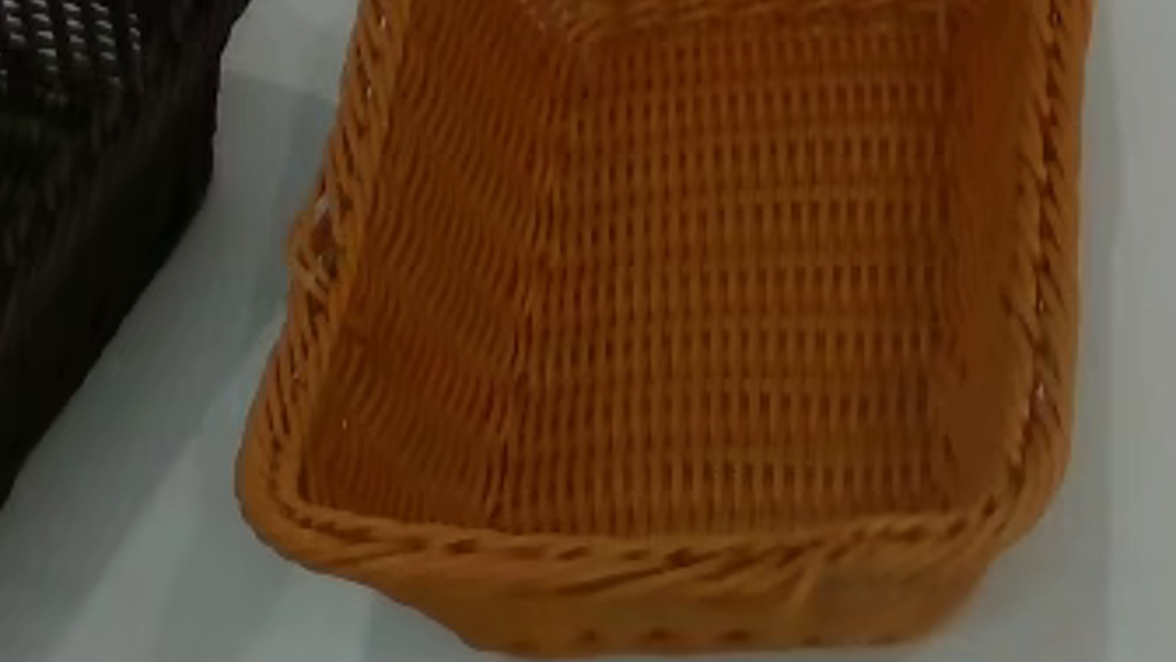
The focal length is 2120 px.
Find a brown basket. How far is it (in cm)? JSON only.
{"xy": [680, 345], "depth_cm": 60.5}
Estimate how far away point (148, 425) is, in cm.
63.1
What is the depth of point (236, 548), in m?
0.601
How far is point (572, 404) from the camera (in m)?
0.599
